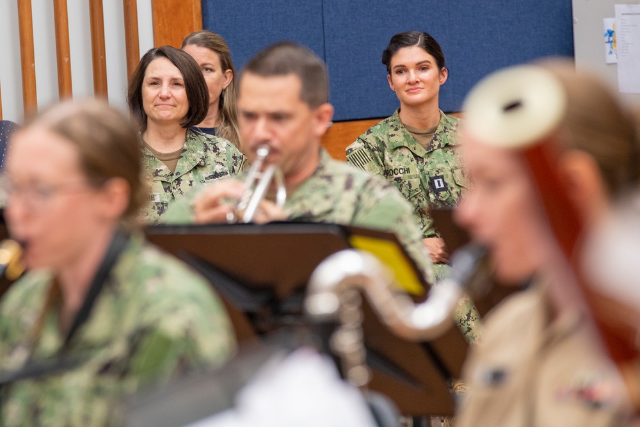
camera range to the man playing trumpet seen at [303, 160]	102in
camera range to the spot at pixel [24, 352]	74in
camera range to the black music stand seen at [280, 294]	83in
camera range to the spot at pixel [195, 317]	70in
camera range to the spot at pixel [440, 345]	84in
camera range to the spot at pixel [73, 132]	74in
